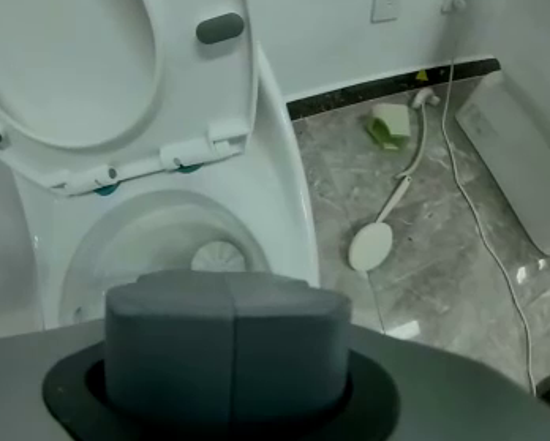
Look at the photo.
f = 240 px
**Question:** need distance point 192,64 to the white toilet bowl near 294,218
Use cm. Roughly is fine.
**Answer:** Around 18 cm

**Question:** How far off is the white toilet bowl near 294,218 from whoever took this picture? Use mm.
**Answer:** Around 258 mm

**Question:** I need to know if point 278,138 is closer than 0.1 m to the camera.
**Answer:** Nope

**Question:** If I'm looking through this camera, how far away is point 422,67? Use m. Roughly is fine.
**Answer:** Around 0.69 m

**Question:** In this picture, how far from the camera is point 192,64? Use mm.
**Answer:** Around 171 mm

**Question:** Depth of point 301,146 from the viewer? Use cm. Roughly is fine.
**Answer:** Around 76 cm

